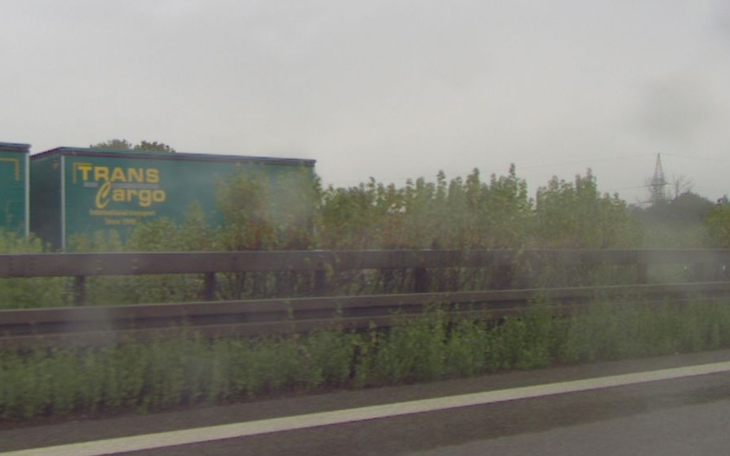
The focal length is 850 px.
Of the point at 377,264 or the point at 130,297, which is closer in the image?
the point at 130,297

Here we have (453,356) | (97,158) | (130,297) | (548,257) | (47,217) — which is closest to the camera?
(130,297)

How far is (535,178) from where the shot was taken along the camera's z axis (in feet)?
38.3

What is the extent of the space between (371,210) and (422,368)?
153 cm

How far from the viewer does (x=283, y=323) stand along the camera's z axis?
7.65 meters

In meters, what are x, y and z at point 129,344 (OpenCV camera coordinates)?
(-1.86, 0.90, 6.62)

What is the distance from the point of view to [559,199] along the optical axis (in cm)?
1059

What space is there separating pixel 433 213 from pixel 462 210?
22.0 inches

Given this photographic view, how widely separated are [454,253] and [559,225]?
1.97 m

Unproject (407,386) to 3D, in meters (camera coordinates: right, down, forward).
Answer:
(0.35, 1.38, 8.04)

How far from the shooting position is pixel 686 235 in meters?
13.9

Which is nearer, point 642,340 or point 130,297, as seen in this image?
point 130,297

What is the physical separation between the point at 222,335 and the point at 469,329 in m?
2.85

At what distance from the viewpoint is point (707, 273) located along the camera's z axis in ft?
44.8

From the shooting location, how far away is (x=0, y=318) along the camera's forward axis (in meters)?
6.17

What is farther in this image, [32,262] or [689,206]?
[689,206]

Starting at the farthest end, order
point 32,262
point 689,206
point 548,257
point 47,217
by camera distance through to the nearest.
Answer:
point 47,217 → point 689,206 → point 548,257 → point 32,262

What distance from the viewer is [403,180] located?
996 cm

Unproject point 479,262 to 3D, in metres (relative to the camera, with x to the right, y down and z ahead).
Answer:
(1.29, 0.38, 10.46)

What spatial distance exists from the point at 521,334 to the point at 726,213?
6.36 m

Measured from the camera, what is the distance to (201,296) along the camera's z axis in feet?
28.8

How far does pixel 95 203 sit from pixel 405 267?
12.9 meters

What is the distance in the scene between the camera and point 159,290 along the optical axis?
303 inches
